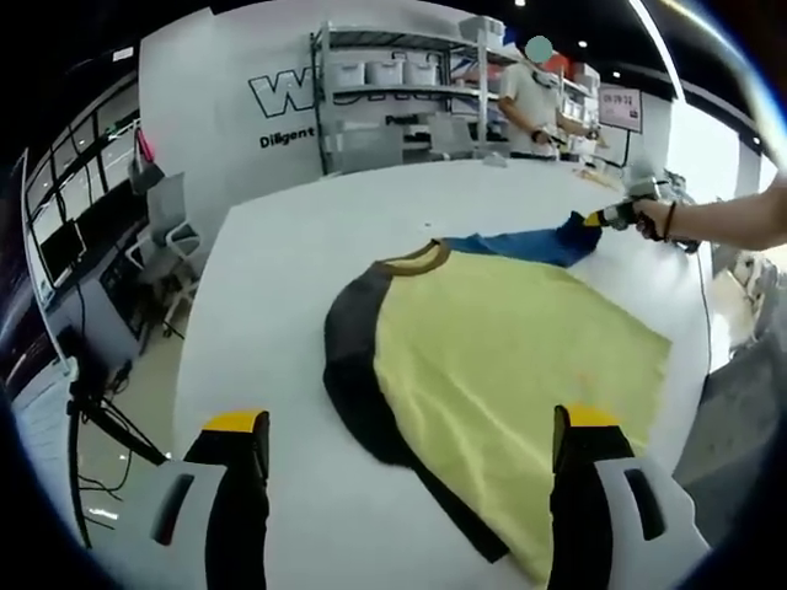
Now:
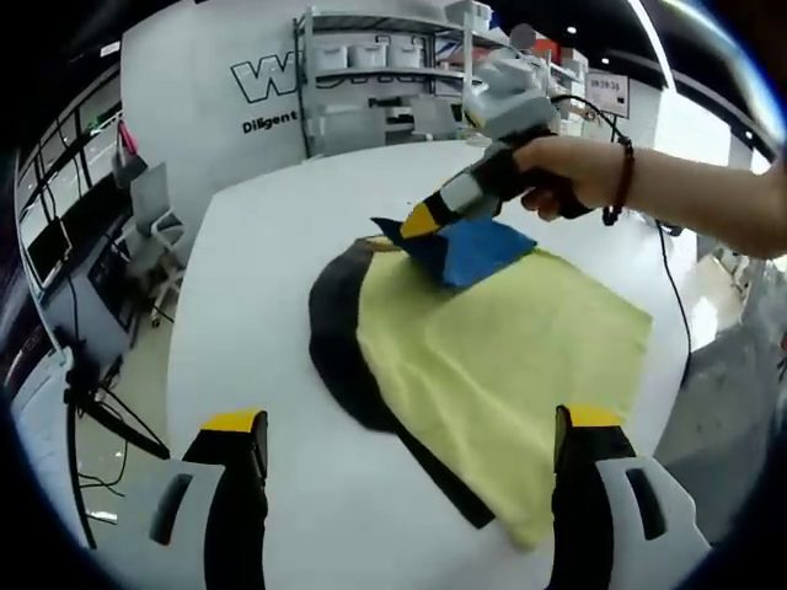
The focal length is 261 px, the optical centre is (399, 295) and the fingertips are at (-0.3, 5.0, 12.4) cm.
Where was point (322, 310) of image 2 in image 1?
[339, 336]
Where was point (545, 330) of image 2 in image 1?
[563, 357]
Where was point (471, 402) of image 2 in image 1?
[489, 436]
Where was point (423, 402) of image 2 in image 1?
[442, 437]
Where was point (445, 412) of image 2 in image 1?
[464, 448]
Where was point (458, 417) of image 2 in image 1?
[476, 452]
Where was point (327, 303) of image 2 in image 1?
[344, 329]
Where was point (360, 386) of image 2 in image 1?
[376, 418]
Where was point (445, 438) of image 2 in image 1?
[463, 474]
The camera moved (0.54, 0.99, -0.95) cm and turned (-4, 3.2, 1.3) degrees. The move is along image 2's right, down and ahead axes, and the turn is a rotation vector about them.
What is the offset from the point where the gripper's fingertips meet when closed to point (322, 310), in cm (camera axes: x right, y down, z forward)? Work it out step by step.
In image 1: (339, 336)
Lens distortion: small
Corrected for the turn = (339, 336) rotated by (4, -3.2, -1.3) degrees = (325, 319)
Parallax in y = 319 - 310 = 9 px, too small to triangulate
Depth: about 27.1 cm
Right of the camera: about -8.2 cm
Down from the camera: about 1.6 cm
From the fingertips = (right, down, depth) - fingertips = (-8.2, 1.6, 27.1) - (-0.3, 5.0, 12.4) = (-7.9, -3.4, 14.7) cm
Between the fingers? no
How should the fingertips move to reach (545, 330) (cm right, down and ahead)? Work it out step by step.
In image 1: (563, 357)
Lens distortion: too large to triangulate
Depth: about 27.0 cm
Right of the camera: about 17.1 cm
Down from the camera: about 4.1 cm
From the fingertips = (right, down, depth) - fingertips = (17.1, 4.1, 27.0) - (-0.3, 5.0, 12.4) = (17.4, -0.9, 14.6) cm
Between the fingers? no
